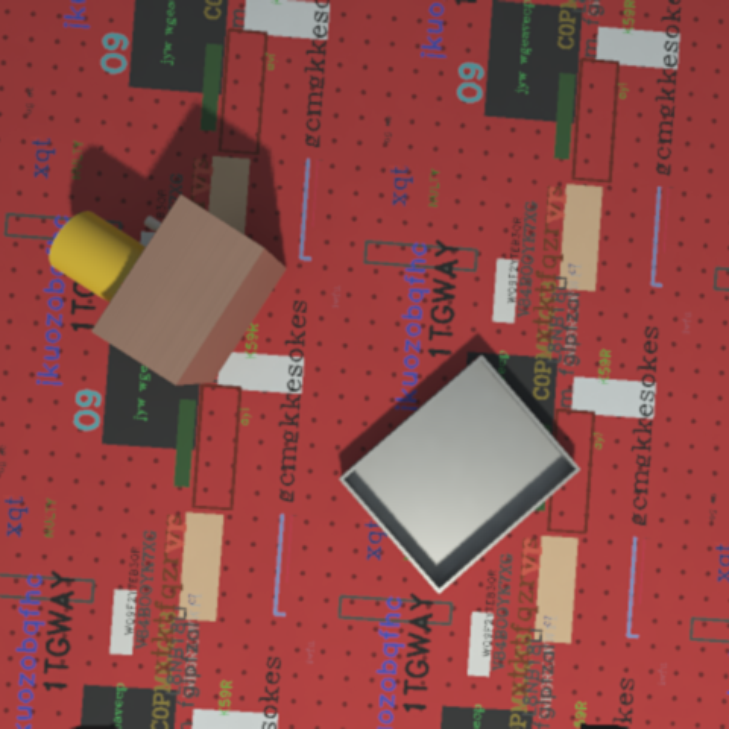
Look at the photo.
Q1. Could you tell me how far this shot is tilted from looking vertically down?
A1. about 3°

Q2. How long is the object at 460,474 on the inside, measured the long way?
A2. about 101 mm

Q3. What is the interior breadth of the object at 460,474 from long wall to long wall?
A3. about 80 mm

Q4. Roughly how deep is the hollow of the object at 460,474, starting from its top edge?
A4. about 13 mm

